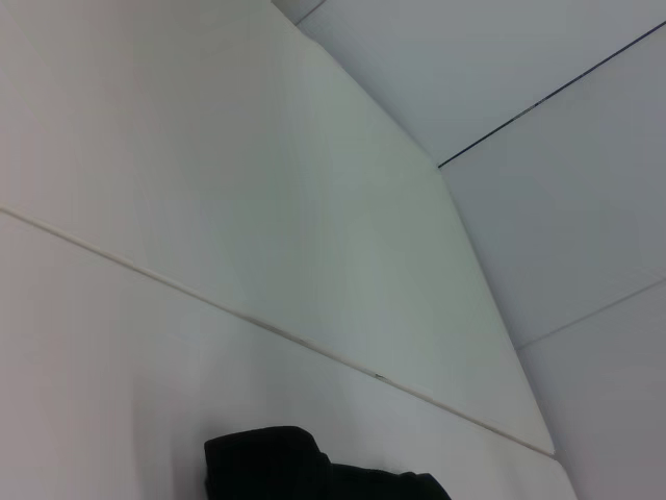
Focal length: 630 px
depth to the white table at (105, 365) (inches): 12.7
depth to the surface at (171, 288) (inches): 15.5
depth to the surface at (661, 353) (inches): 34.0
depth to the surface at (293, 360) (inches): 18.3
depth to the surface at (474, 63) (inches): 40.6
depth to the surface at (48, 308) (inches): 12.3
